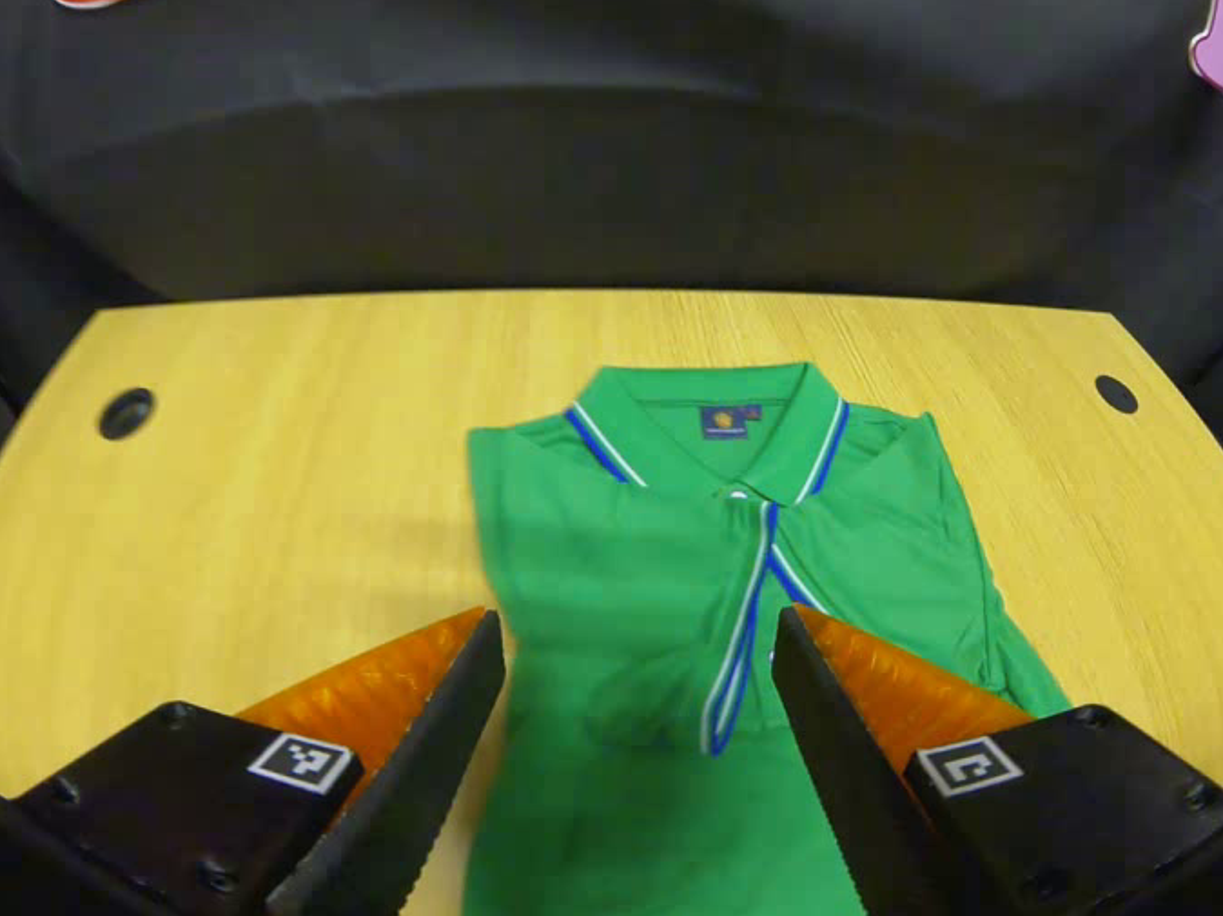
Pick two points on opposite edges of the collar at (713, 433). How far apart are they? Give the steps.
Real size ≈ 15.4 cm
Edges: (581, 433), (839, 433)
Size in the image = 839 − 581 = 258 px
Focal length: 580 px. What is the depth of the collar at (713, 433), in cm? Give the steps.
Depth = focal length × real size ÷ size in the image = 580 × 15.4 ÷ 258 = 34.6 cm
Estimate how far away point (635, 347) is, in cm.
39.9
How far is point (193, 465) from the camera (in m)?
0.28
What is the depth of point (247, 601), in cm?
22.8
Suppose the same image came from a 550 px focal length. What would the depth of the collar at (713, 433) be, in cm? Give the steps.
Depth = focal length × real size ÷ size in the image = 550 × 15.4 ÷ 258 = 32.8 cm
